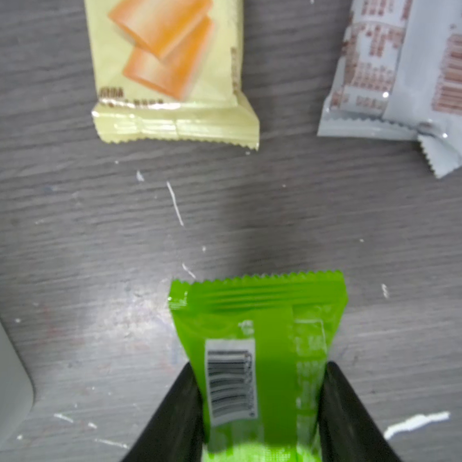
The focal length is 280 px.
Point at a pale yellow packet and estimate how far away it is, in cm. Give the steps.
Location: (164, 19)
Endpoints: (93, 65), (242, 54)
Size in the image = √((242 - 93)² + (65 - 54)²) = 149 px
Real size ≈ 4.4 cm
Depth = focal length · real size / size in the image = 280 · 4.4 / 149 = 8.3 cm
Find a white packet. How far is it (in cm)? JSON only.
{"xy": [413, 89], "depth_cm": 8.5}
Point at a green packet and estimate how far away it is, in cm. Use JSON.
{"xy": [257, 326], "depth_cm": 6.9}
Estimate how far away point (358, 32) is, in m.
0.083
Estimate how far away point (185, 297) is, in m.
0.072
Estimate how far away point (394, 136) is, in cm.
9.5
